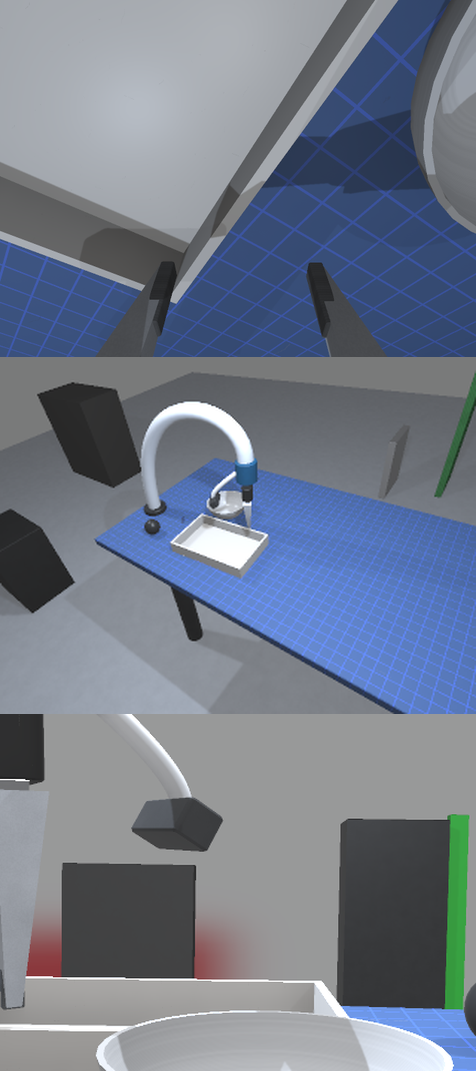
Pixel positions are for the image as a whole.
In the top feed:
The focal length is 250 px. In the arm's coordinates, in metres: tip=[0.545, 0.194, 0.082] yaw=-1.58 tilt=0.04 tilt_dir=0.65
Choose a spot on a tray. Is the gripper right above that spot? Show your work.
Tray: at (156, 120)
Going straight down, the gripper lands at: (243, 198)
Offset right in the picture ≈ -0.052 m
Offset up in the picture ≈ 0.057 m
Picture right, in the arm's axes = (cos(yaw), sin(yaw)) = (cos(-1.58), sin(-1.58)) = (-0.009, -1.000)
Picture up, in the arm's axes = (-sin(yaw), cos(yaw)) = (1.000, -0.009)
Move = offset right × picture right + offset up × picture up = -0.052 × (-0.009, -1.000) + 0.057 × (1.000, -0.009) = (0.057, 0.051) m
Target = tip + move = (0.545, 0.194) + (0.057, 0.051) = (0.602, 0.245) m
Length of the move = √(0.057² + 0.051²) = 0.076 m
Lined up (within 0.02 m)? 0.076 ≥ 0.02, so no
